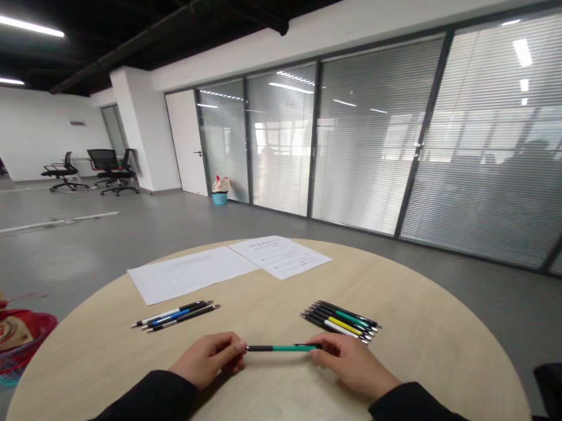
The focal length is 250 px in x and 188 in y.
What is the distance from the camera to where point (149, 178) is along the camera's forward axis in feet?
18.87

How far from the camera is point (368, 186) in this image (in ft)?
21.99

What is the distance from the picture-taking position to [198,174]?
5.17m

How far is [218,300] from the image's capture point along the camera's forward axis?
0.56 m

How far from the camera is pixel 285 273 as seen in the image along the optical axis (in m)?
0.69

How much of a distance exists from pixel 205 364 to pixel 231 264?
1.333ft

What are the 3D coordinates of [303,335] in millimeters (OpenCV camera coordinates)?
(41, 301, 438)

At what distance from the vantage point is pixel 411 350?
0.42 meters

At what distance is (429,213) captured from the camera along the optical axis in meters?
2.81

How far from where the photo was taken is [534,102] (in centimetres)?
616.2

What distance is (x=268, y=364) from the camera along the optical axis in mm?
395

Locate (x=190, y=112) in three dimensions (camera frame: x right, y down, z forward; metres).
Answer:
(-1.592, -2.275, 4.664)

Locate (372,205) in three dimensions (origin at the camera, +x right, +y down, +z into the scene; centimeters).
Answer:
(198.4, -11.8, 548.7)

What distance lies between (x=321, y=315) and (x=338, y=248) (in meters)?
0.43
